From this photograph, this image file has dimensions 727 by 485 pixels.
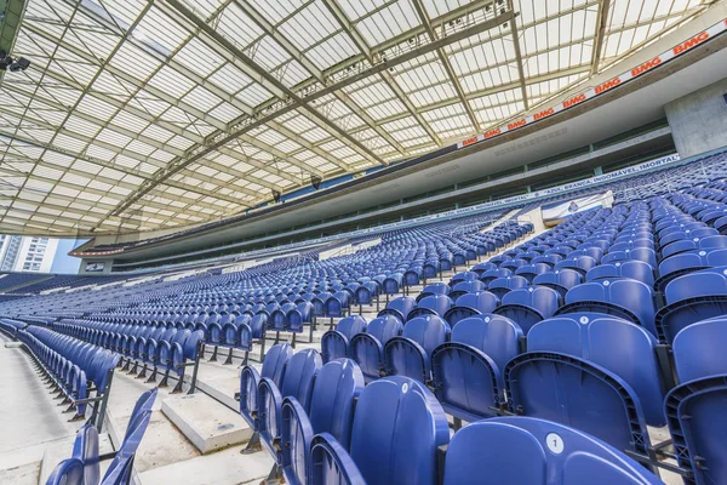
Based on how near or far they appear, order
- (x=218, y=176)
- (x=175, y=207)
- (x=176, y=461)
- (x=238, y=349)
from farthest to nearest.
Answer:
(x=175, y=207), (x=218, y=176), (x=238, y=349), (x=176, y=461)

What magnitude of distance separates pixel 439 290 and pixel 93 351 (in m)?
4.42

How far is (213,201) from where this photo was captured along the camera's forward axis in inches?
1091

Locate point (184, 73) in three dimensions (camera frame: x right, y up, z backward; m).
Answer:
(-6.79, 6.42, -12.53)

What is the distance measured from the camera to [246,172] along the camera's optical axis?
21906 millimetres

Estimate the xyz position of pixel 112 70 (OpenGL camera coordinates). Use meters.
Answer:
(-9.32, 6.36, -12.23)

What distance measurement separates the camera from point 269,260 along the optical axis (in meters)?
21.1

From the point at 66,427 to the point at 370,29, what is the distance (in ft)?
40.8

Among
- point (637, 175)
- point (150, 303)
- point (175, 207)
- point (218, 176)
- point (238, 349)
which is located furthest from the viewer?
point (175, 207)

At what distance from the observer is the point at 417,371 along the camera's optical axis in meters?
2.07

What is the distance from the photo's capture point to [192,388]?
3.17 meters

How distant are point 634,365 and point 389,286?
468cm

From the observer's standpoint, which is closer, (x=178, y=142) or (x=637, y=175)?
(x=637, y=175)

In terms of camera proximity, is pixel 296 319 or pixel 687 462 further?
pixel 296 319

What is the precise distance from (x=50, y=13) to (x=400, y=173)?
15.1 metres

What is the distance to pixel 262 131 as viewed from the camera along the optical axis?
16.8m

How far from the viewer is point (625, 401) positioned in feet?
3.78

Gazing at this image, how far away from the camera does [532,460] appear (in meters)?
0.65

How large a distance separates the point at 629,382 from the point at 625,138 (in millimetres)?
18501

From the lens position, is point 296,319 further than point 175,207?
No

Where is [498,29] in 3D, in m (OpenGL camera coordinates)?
(4.61, 7.26, -11.26)

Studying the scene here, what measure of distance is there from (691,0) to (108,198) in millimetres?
33335

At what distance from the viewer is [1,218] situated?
2686 centimetres
